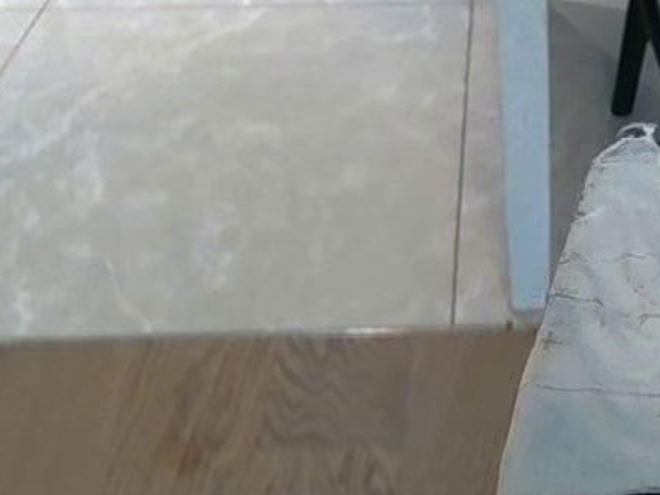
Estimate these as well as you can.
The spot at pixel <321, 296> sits 101.2 cm from the camera.
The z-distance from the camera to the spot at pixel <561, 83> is 120.5 cm.
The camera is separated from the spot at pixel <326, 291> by 101.8 cm.
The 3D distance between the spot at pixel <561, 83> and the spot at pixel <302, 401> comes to 54.3 cm.
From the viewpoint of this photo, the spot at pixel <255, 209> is 112.2 cm away.
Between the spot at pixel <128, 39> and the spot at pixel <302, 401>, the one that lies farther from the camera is the spot at pixel <128, 39>.
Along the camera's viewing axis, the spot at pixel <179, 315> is 102.9 cm out.
